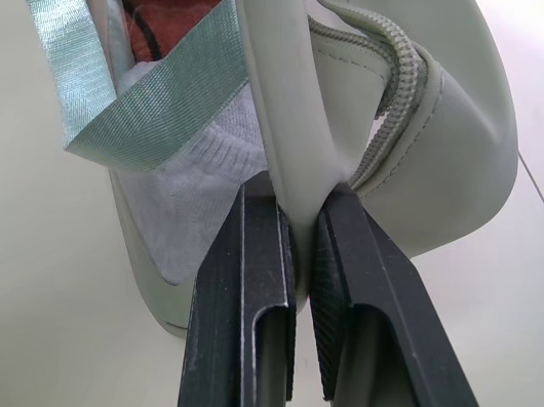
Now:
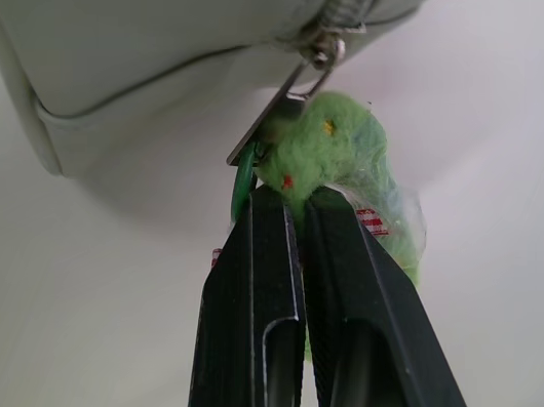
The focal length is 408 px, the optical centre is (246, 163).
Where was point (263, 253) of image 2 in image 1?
on the gripper
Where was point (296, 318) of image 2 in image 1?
on the gripper
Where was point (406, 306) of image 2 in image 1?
on the gripper
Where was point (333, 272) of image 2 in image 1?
on the gripper
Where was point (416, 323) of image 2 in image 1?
on the gripper
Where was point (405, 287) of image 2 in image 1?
on the gripper
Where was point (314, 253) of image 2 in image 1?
on the gripper
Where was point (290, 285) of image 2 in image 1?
on the gripper
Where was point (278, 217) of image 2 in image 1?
on the gripper
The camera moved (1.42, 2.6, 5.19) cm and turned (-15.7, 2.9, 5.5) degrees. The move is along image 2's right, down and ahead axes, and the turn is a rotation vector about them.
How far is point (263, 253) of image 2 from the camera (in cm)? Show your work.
Same point in image 1: it moves with the camera, so can't triangulate
Estimated depth: about 6.6 cm
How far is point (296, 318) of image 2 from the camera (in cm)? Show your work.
Same point in image 1: it moves with the camera, so can't triangulate
Estimated depth: about 5.8 cm
